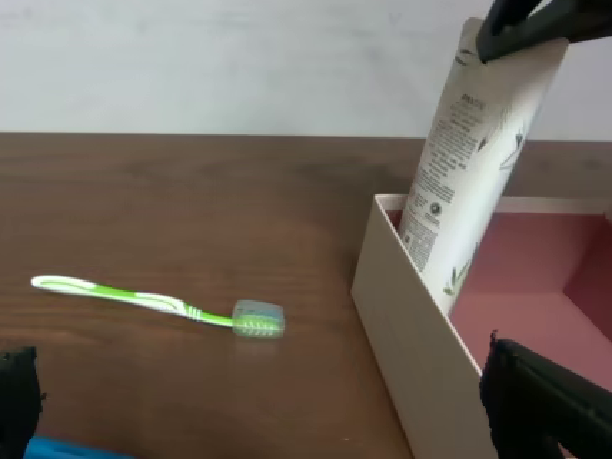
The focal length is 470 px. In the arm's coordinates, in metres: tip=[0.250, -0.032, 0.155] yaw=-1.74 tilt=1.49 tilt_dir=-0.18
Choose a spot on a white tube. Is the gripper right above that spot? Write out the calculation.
White tube: pixel (495, 92)
Where the gripper would land: below the image
Gap right in the image ≈ 0.123 m
Gap up in the image ≈ 0.165 m
Image right, in the arm's axes = (cos(yaw), sin(yaw)) = (cos(-1.74), sin(-1.74)) = (-0.168, -0.986)
Image up, in the arm's axes = (-sin(yaw), cos(yaw)) = (0.986, -0.168)
Move = gap right · image right + gap up · image up = 0.123 · (-0.168, -0.986) + 0.165 · (0.986, -0.168) = (0.142, -0.149) m
New position = tip + move = (0.250, -0.032) + (0.142, -0.149) = (0.392, -0.181) m
Length of the move = √(0.142² + (-0.149)²) = 0.206 m
Lined up (within 0.02 m)? 0.206 ≥ 0.02, so no
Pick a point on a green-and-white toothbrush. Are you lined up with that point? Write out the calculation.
Green-and-white toothbrush: pixel (256, 322)
Where the gripper would land: below the image
Gap right in the image ≈ 0.020 m
Gap up in the image ≈ 0.168 m
Image right, in the arm's axes = (cos(yaw), sin(yaw)) = (cos(-1.74), sin(-1.74)) = (-0.168, -0.986)
Image up, in the arm's axes = (-sin(yaw), cos(yaw)) = (0.986, -0.168)
Move = gap right · image right + gap up · image up = 0.020 · (-0.168, -0.986) + 0.168 · (0.986, -0.168) = (0.162, -0.048) m
New position = tip + move = (0.250, -0.032) + (0.162, -0.048) = (0.412, -0.080) m
Length of the move = √(0.162² + (-0.048)²) = 0.169 m
Lined up (within 0.02 m)? 0.169 ≥ 0.02, so no
